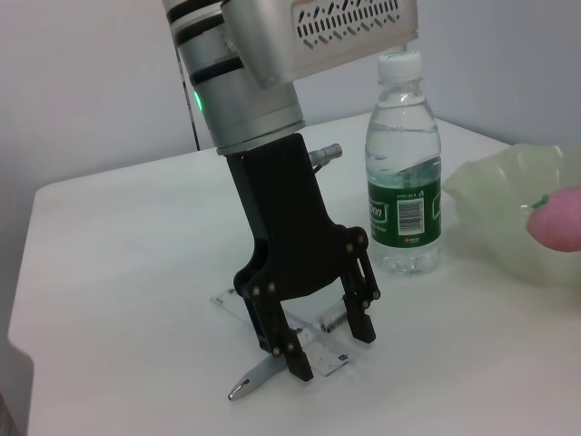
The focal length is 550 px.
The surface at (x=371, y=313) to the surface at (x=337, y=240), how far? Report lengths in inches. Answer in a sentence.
In the real scene, the surface at (x=371, y=313) and the surface at (x=337, y=240) are separated by 4.7 inches, point to point.

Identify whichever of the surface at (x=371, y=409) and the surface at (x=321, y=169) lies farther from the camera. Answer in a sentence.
Given the surface at (x=371, y=409) and the surface at (x=321, y=169), the farther one from the lens is the surface at (x=321, y=169).

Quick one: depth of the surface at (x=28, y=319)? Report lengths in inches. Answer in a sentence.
The distance from the camera to the surface at (x=28, y=319) comes out to 18.6 inches.

